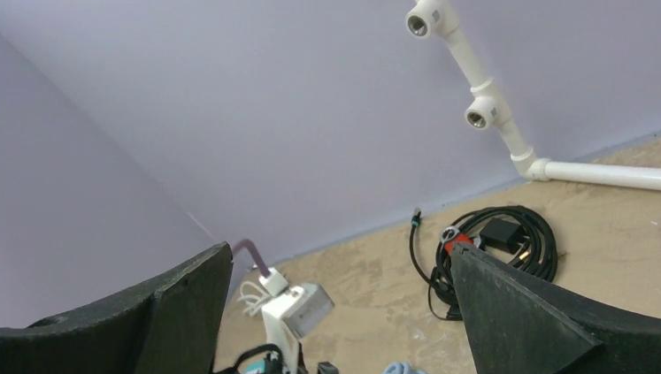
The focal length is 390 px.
<question>Who's farther from the camera here, the point at (352,22) or the point at (234,119)?</question>
<answer>The point at (234,119).</answer>
<question>Taking depth into account, what's the distance between the point at (234,119) and the point at (352,22)?</question>
<answer>12 inches.</answer>
<question>The point at (76,231) to the point at (602,307), how far?</question>
<answer>34 inches.</answer>
<question>If I'm looking through this camera, how far away is the point at (602,307)?</question>
<answer>3 inches.</answer>
